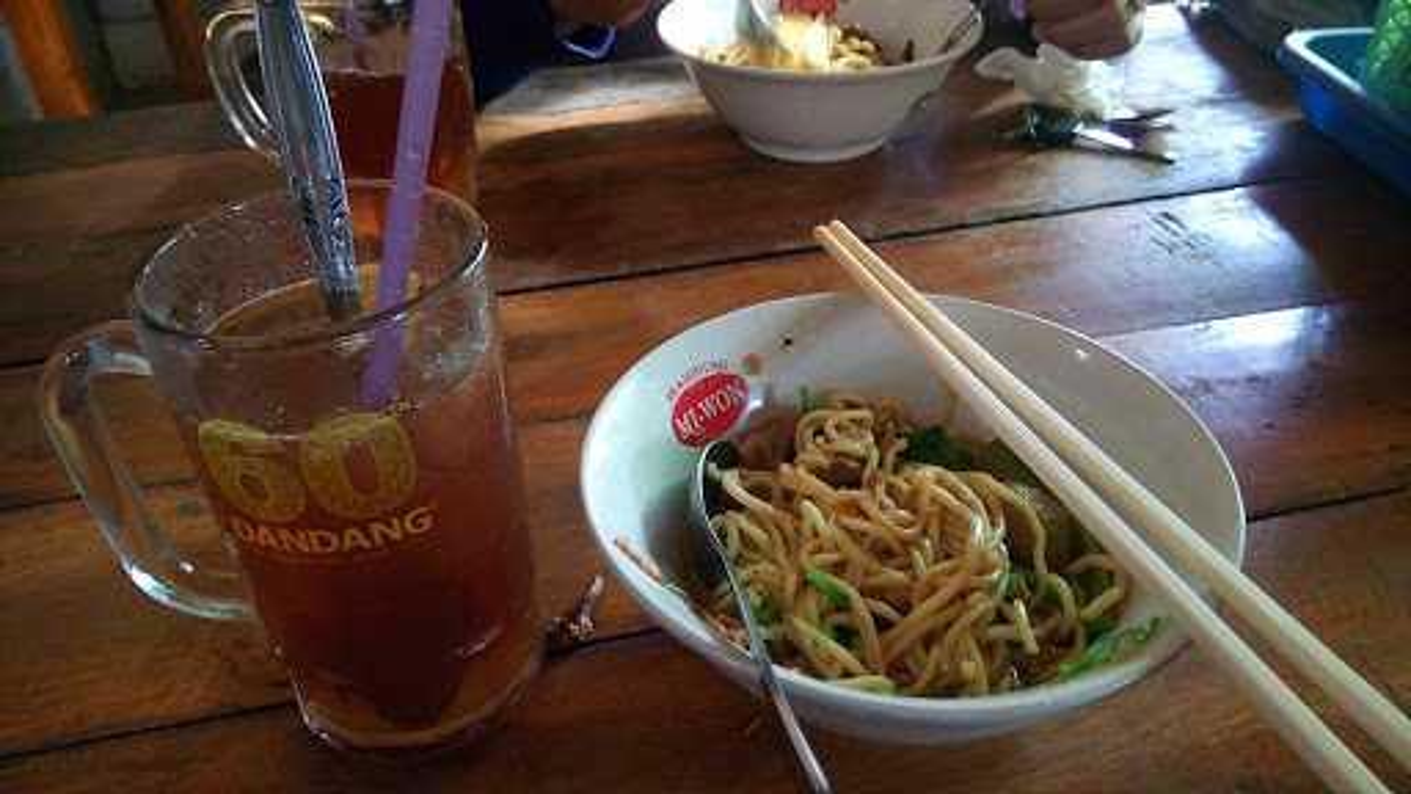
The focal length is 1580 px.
Query: How long is the bowl of fried noodles at pixel <891, 516> from one end to the other (centimeters)? Round it. Spell it out.
Result: Eighteen centimetres.
Query: How wide is the glass mug of iced tea at pixel <329, 470> where the fingers would close on it (centimeters)? Round it. Spell it out.
Result: Ten centimetres.
Query: Report the depth value at the glass mug of iced tea at pixel <329, 470>. (Unit: centimeters) Round it. Spell it out.
Result: Thirty-four centimetres.
Query: Find the distance between the bowl of fried noodles at pixel <891, 516> and the camera. (Unit: centimeters) Round it. Spell it out.
Result: Forty-four centimetres.
Query: How far does the crumpled tissue at pixel <1059, 81> lie from the point of view of this shot (centimeters)? Round it. Spell it out.
Result: Sixty-nine centimetres.
